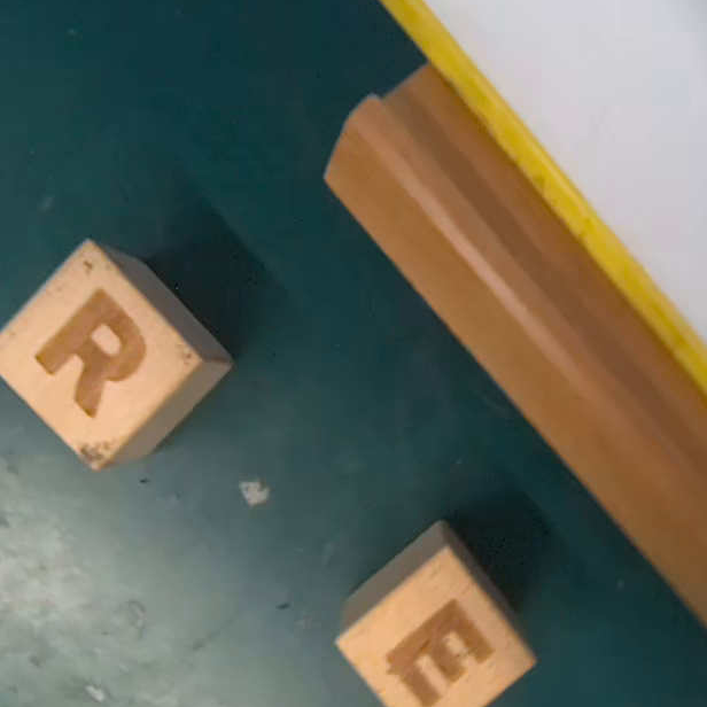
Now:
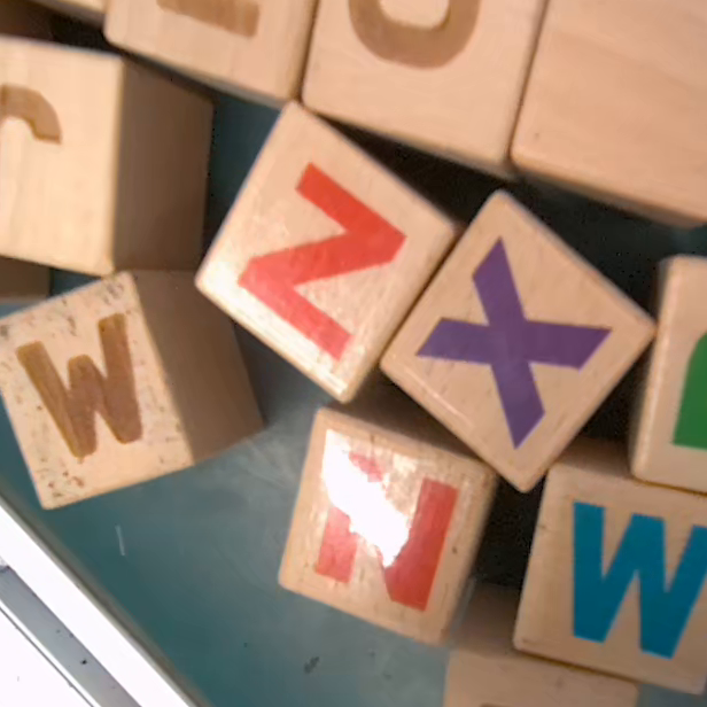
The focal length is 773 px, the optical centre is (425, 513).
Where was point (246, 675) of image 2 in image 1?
out of view
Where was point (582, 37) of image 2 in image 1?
out of view
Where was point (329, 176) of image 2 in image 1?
out of view
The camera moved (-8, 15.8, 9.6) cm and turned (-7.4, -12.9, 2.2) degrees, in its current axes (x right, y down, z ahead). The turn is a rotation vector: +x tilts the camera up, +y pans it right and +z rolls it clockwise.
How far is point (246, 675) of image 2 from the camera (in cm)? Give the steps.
Same point in image 1: out of view, so can't triangulate
Depth by eye ≈ 16.6 cm
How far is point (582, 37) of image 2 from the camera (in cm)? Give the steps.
Same point in image 1: out of view, so can't triangulate
Depth by eye ≈ 10.1 cm
